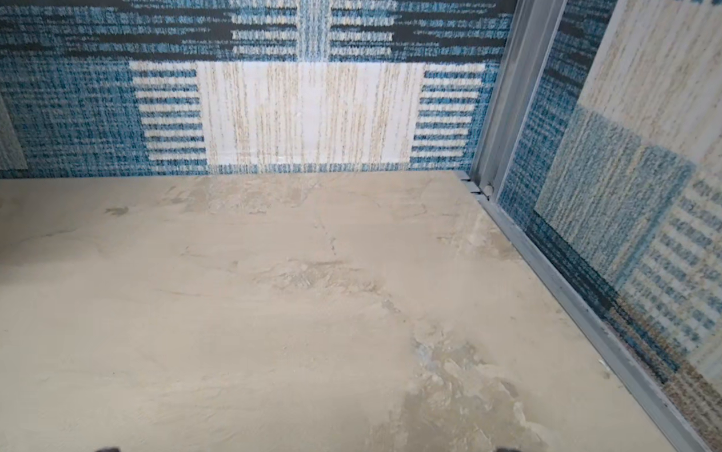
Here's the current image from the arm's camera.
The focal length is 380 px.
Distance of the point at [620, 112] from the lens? about 36.1cm
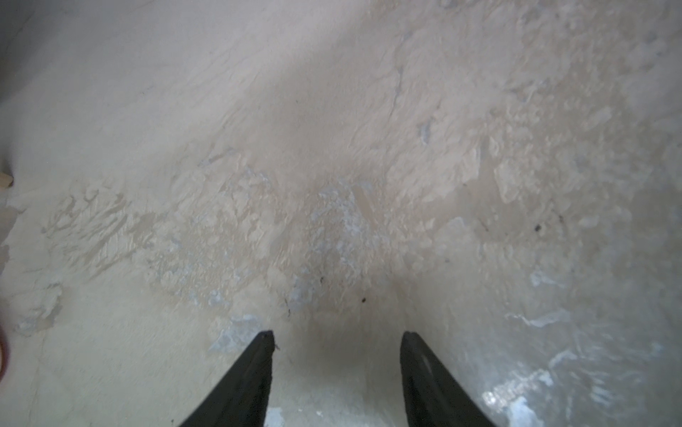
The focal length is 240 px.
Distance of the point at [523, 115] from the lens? about 11.0cm
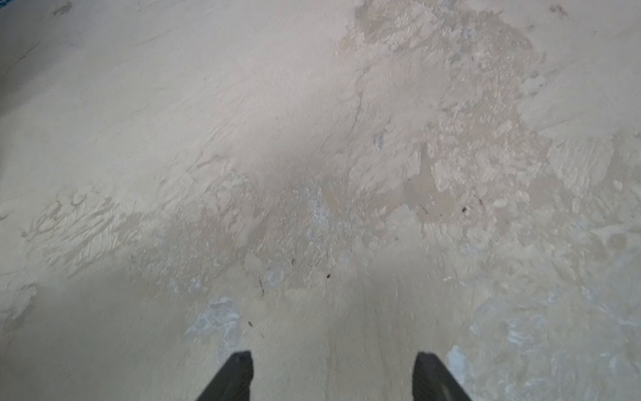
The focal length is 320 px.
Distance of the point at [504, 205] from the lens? about 16.6cm
